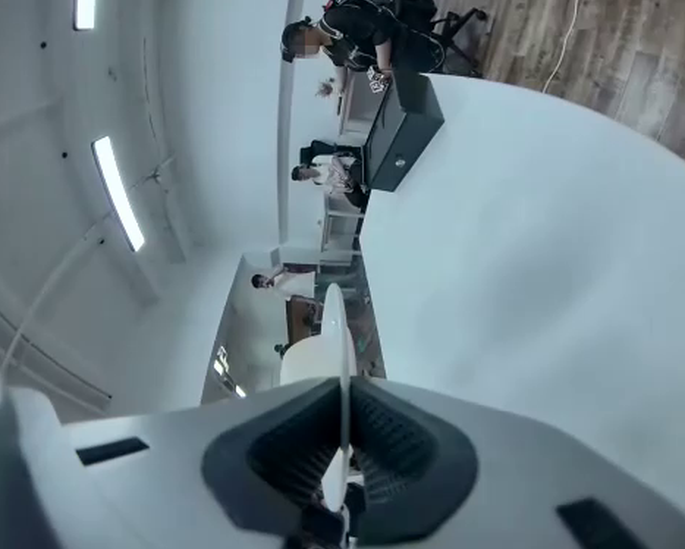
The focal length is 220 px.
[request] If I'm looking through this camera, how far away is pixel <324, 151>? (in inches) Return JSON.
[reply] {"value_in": 100.0}
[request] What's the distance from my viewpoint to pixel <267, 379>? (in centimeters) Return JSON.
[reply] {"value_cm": 454.3}
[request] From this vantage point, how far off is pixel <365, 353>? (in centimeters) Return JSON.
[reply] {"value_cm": 322.8}
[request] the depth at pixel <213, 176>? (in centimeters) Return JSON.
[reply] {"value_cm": 269.6}
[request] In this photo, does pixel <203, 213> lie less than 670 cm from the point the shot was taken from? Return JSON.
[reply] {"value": true}
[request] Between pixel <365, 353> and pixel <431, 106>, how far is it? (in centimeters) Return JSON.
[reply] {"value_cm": 328.3}
